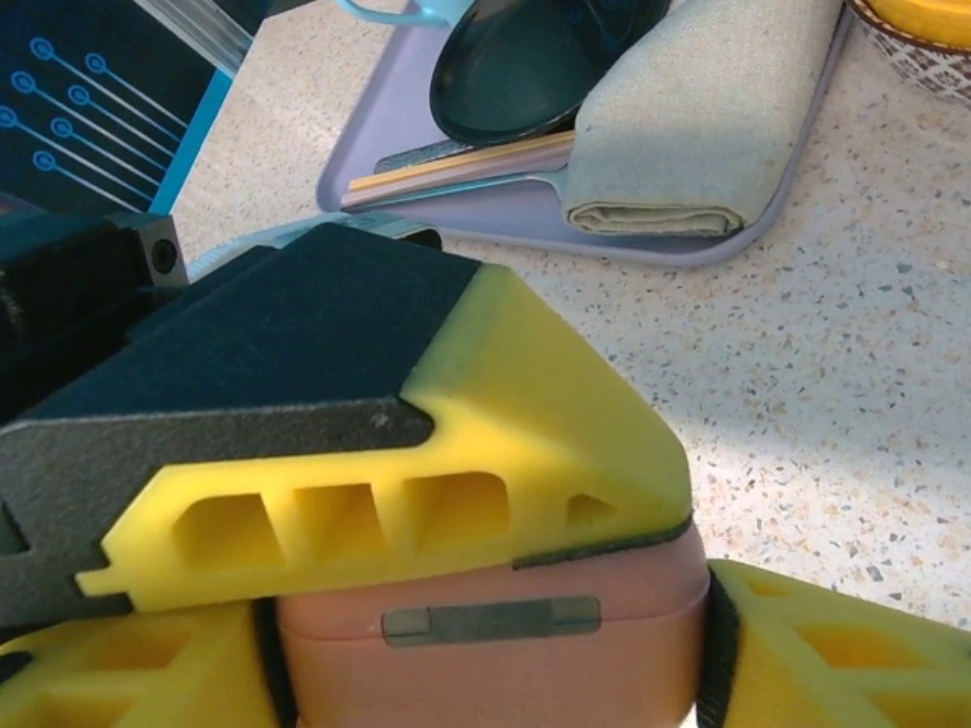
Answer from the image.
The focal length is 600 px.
Q1. To get to the folded cloth at <698, 123>, must the dark bowl at <531, 62> move right or left in the picture?
A: left
B: right
A1. B

Q2. Does a forward translation of 100 millimeters carry the gripper's fingertips past the point level with the folded cloth at <698, 123>?
A: Yes
B: No
A2. B

